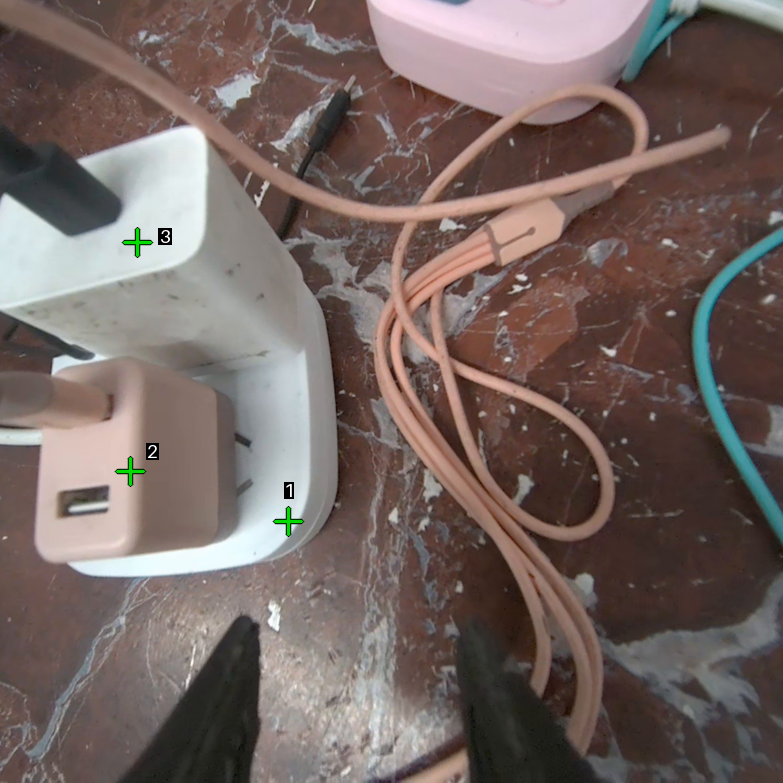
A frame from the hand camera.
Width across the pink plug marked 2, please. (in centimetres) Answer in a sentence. To grasp the pink plug marked 2, the gripper must open about 4.7 centimeters.
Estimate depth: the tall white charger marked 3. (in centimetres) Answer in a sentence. Measured from the camera, the tall white charger marked 3 is 9.4 centimeters away.
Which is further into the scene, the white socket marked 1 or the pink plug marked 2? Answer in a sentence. Between the white socket marked 1 and the pink plug marked 2, the one lying at greater depth is the white socket.
